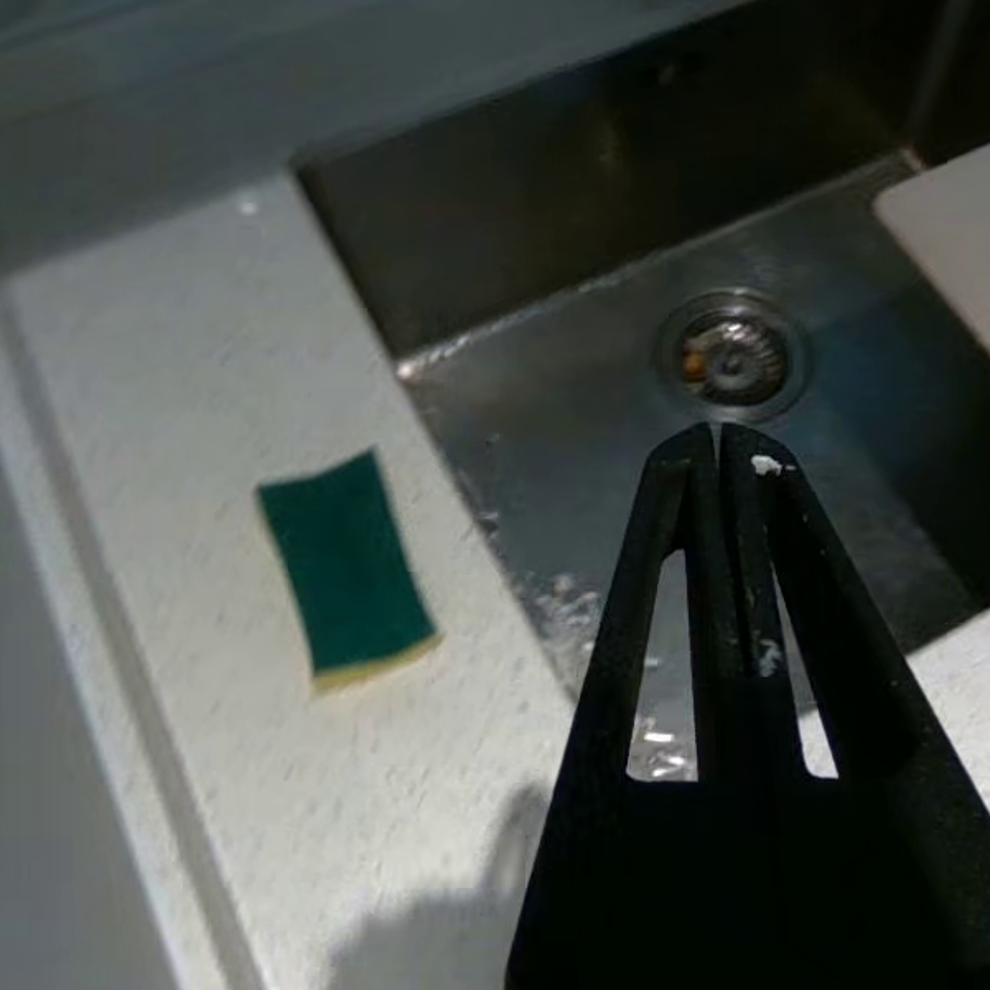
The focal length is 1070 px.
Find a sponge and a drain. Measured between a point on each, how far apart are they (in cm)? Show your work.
Sponge: at (326, 509), depth ≈ 48.6 cm
Drain: at (730, 361), depth ≈ 79.7 cm
Offset across the image ≈ 23.9 cm
Depth offset = 79.7 − 48.6 = 31.1 cm
Straight-line distance = √(offset across the image² + depth offset²) = √(23.9² + 31.1²) = 39.2 cm
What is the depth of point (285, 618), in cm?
47.0
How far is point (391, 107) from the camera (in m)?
0.61
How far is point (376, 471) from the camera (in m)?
0.50
